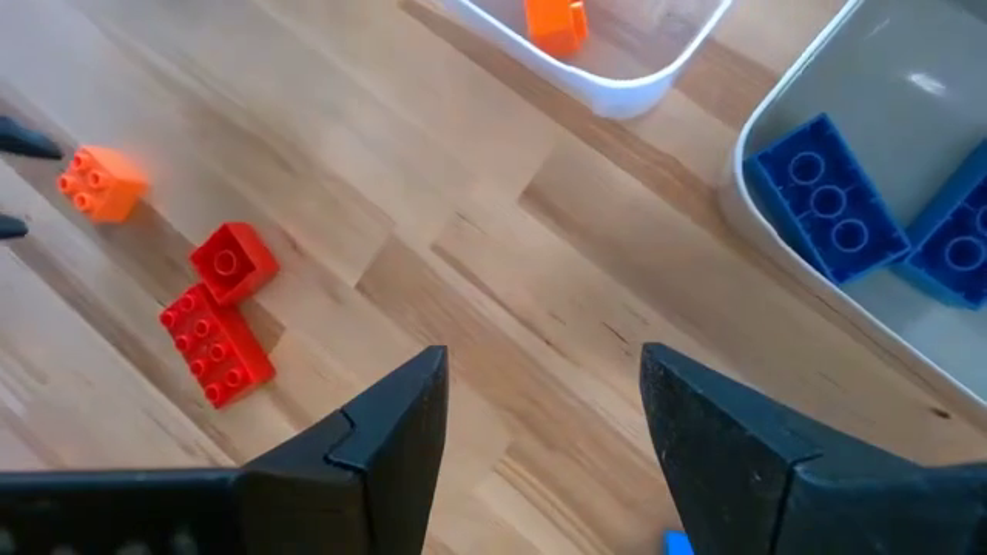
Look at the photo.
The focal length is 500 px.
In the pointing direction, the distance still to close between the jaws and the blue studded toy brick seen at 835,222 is 4.1 inches.
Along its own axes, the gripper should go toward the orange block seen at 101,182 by 9.4 inches to the left and 0.3 inches up.
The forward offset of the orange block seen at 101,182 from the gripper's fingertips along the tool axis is 7.3 inches.
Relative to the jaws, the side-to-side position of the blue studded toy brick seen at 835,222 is 4.9 inches to the right.
